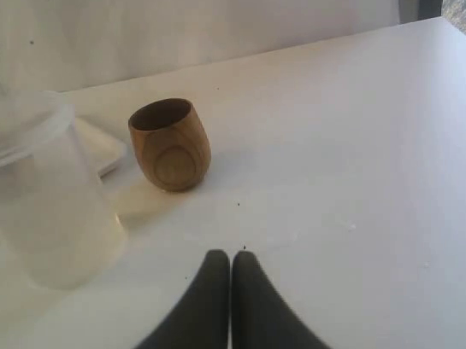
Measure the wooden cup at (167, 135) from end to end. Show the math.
Real span ≈ 10.2 cm
Endpoints: (156, 101), (185, 189)
Apparent span = √((185 - 156)² + (189 - 101)²) = 93 px
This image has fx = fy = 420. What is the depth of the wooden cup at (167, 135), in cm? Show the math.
Distance from the camera = focal length × real span / apparent span = 420 × 10.2 / 93 = 46.1 cm
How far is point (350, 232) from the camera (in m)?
0.361
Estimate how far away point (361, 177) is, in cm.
41.9
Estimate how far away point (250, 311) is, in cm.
8.5
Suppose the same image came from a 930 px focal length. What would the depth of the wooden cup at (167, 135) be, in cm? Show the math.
Distance from the camera = focal length × real span / apparent span = 930 × 10.2 / 93 = 102.0 cm
